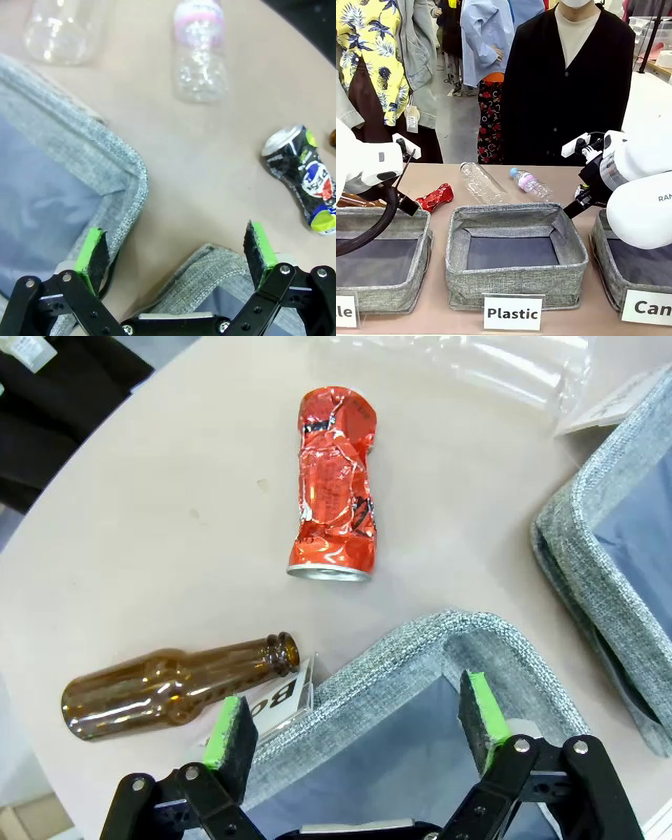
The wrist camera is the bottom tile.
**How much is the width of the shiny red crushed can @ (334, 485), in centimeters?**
about 4.3 cm

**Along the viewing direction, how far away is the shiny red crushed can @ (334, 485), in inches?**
about 8.6 in

